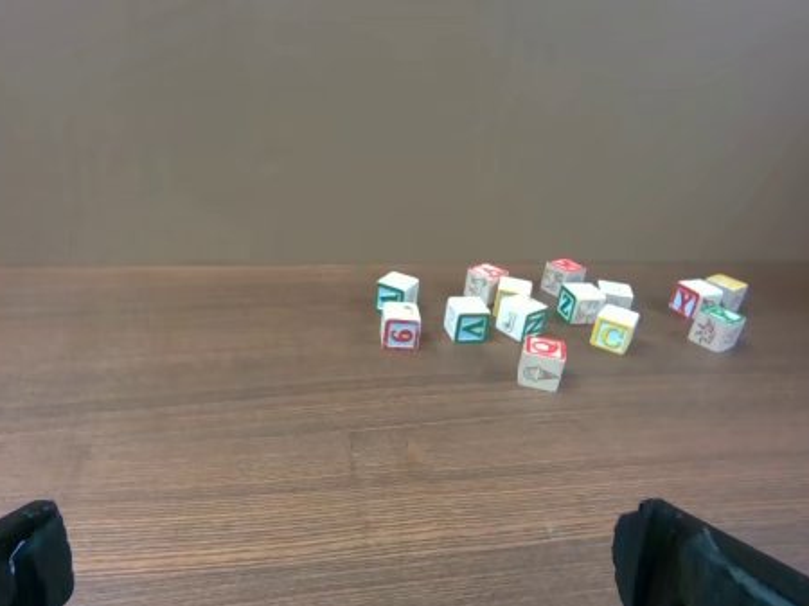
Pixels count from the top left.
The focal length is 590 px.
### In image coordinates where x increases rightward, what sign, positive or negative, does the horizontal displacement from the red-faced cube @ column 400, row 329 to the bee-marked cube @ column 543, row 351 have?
positive

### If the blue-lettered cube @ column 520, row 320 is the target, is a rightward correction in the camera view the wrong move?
no

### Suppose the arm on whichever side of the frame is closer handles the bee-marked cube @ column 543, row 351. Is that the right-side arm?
yes

